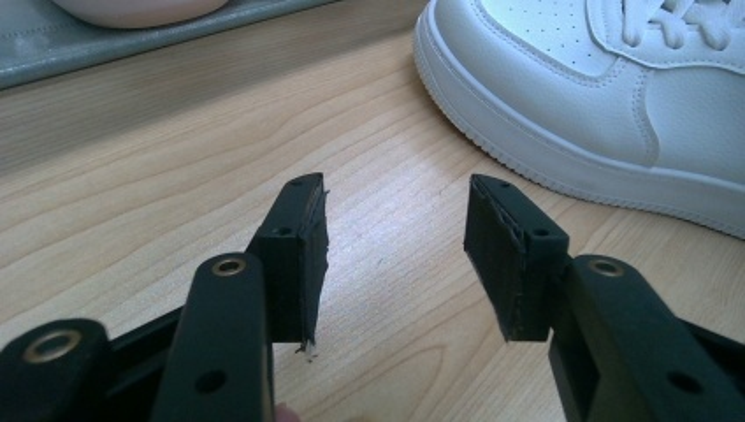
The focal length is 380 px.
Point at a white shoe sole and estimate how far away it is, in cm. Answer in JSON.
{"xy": [691, 197], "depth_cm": 20.1}
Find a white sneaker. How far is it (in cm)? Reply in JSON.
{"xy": [591, 87], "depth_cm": 17.3}
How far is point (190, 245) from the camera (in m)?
0.148
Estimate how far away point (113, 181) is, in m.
0.154
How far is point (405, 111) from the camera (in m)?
0.212
